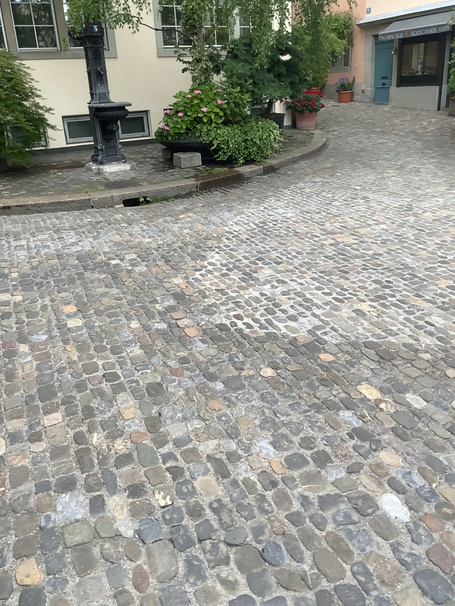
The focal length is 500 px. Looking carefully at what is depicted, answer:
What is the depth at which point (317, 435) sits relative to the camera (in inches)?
90.4

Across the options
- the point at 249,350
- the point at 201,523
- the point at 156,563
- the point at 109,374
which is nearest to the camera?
the point at 156,563

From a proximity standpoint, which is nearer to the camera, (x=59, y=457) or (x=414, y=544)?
(x=414, y=544)

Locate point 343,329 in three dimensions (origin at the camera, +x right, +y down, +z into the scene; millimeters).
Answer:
(753, 210, 3240)

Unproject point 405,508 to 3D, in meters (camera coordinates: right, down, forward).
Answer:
(0.67, 0.80, 1.90)

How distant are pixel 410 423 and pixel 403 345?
758 millimetres

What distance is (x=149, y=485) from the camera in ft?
6.68

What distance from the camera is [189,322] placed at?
338 centimetres

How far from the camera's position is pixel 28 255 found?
4.78 meters

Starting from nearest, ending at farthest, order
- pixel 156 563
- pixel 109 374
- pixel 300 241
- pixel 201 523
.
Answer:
pixel 156 563, pixel 201 523, pixel 109 374, pixel 300 241

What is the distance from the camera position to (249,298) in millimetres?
3709

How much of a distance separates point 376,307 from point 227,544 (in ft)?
7.12

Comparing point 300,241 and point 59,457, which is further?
point 300,241

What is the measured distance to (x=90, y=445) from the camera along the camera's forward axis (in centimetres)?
226

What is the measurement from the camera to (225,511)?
1.91m

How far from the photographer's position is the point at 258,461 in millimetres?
2148

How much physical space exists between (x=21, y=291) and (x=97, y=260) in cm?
82

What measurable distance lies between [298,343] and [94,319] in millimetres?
1392

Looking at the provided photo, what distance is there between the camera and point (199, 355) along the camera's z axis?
298cm

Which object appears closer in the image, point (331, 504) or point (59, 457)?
point (331, 504)

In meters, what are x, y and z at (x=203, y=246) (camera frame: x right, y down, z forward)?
(-0.22, -0.48, 4.85)

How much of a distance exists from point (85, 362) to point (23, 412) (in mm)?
514

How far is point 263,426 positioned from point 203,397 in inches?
14.7
